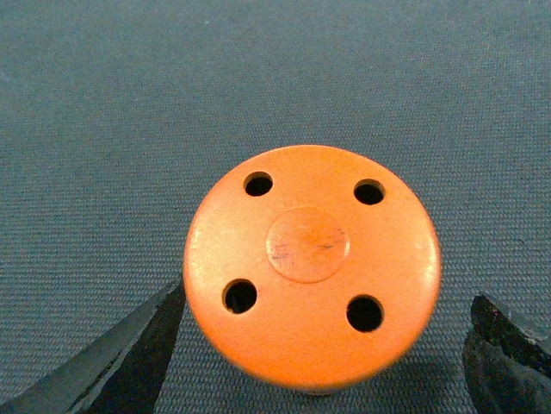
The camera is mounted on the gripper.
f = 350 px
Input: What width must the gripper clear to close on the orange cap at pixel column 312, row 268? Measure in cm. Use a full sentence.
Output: The span of the orange cap at pixel column 312, row 268 from edge to edge is 5.3 centimeters.
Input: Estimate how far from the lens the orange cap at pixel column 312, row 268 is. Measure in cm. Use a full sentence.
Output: The depth of the orange cap at pixel column 312, row 268 is 6.8 centimeters.
